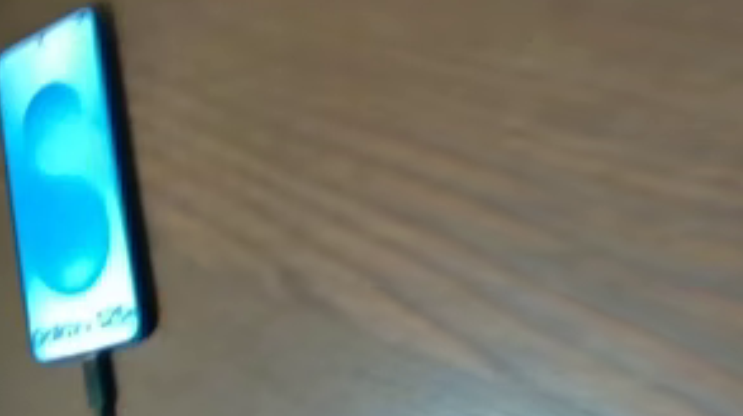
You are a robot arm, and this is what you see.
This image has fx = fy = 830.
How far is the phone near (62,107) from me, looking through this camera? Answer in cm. 38.4 centimetres from the camera.
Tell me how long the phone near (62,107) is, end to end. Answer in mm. Probably 155 millimetres.
